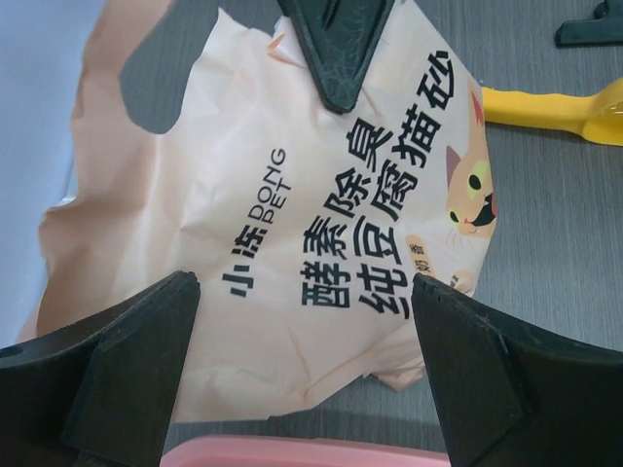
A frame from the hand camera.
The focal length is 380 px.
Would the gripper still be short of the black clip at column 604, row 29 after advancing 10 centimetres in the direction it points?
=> yes
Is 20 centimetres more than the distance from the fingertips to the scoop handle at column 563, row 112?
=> no
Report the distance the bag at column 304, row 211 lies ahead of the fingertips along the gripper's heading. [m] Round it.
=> About 0.04 metres along the axis.
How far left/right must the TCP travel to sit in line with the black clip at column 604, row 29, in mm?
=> About 269 millimetres right.
